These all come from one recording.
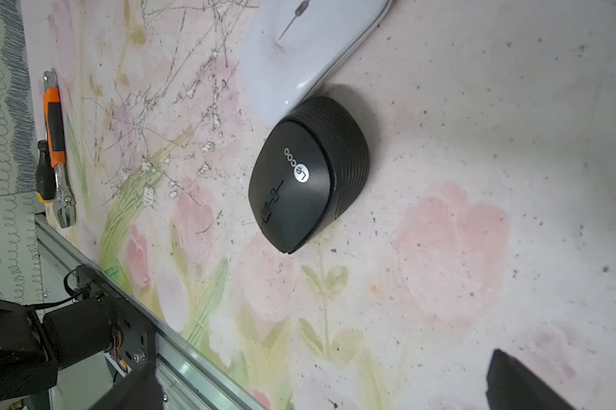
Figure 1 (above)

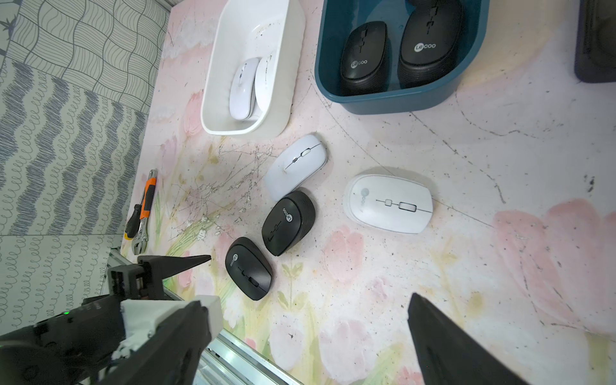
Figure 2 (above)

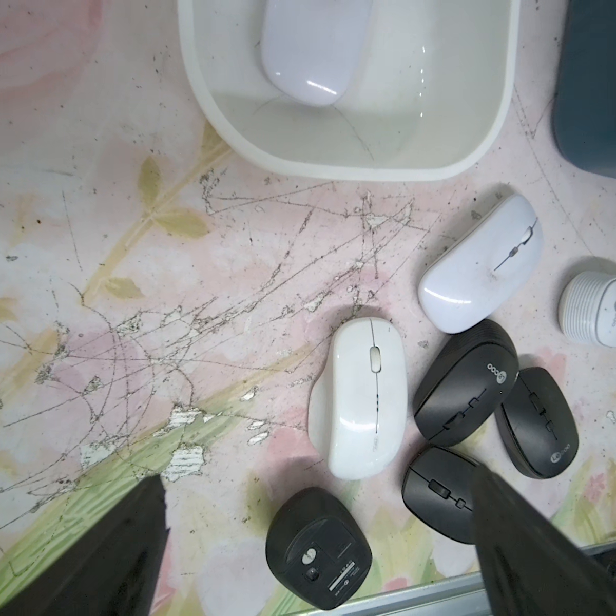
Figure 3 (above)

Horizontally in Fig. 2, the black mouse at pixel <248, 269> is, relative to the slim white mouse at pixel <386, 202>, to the left.
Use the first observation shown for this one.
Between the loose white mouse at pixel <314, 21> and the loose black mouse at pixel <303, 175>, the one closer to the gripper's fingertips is the loose black mouse.
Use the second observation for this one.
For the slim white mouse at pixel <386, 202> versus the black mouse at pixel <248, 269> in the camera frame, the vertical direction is up.
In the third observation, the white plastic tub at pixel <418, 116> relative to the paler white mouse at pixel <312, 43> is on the right.
